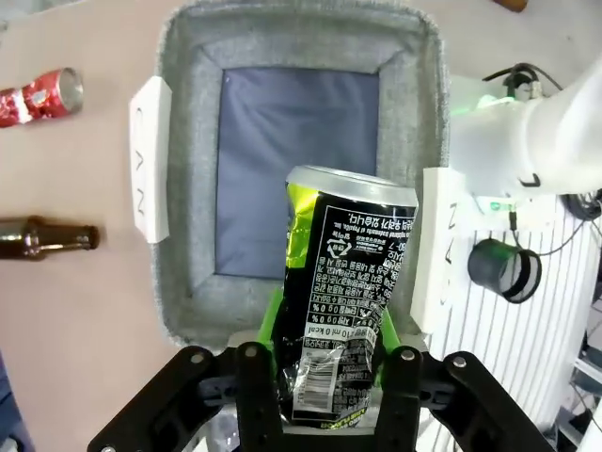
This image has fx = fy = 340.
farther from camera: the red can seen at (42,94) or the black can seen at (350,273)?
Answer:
Farther: the red can
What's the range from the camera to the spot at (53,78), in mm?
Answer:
Somewhere near 270 millimetres.
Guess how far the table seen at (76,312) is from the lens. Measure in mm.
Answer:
Its depth is about 327 millimetres.
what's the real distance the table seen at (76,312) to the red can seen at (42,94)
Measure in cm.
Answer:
Roughly 24.2 centimetres in a straight line.
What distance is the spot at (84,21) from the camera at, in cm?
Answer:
The depth is 29.6 centimetres.
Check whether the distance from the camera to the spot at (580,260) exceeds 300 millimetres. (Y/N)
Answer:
Y
